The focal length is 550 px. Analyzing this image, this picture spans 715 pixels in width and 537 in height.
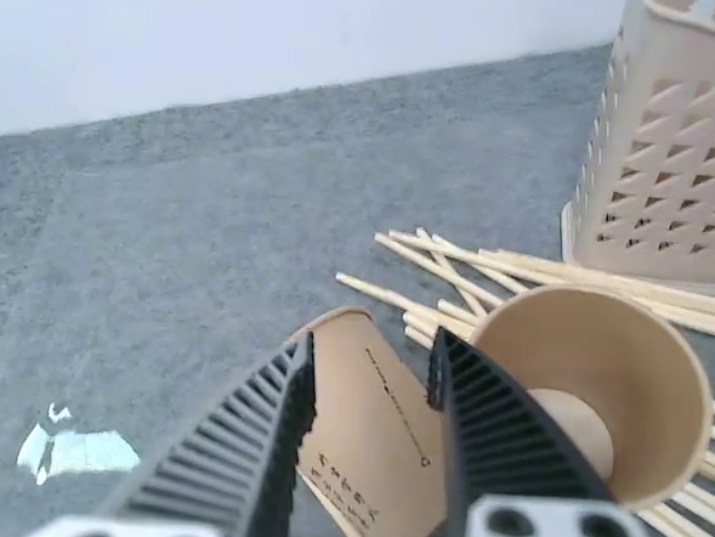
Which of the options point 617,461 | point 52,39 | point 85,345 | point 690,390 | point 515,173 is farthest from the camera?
point 52,39

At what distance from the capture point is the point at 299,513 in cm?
24.9

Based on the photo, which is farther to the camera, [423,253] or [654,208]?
[423,253]

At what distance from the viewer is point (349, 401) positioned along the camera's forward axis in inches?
8.33

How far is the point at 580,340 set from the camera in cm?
22.2

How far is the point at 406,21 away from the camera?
1.536 feet

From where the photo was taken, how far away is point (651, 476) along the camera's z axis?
7.30 inches

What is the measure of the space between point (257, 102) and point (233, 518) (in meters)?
0.45

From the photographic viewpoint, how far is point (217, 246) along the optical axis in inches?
14.45

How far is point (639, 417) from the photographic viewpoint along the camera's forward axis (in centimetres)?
21.5

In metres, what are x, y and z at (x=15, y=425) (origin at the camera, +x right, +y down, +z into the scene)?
(-0.178, 0.082, 0.288)

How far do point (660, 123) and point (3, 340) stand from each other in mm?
368

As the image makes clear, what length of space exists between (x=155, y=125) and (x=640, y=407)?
42.2 centimetres

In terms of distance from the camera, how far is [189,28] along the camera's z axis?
0.45 metres

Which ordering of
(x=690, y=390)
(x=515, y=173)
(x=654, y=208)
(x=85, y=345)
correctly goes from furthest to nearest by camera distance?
(x=515, y=173), (x=85, y=345), (x=654, y=208), (x=690, y=390)

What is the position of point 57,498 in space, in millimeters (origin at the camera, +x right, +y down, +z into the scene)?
(-142, 109, 261)

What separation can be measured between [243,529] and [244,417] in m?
0.02

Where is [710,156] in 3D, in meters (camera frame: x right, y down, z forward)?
(0.161, -0.051, 0.249)

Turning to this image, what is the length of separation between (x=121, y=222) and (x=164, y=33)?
0.17m

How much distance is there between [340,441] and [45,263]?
266 millimetres

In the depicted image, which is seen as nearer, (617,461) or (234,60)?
(617,461)

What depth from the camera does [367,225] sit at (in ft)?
1.21

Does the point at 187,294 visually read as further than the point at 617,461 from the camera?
Yes
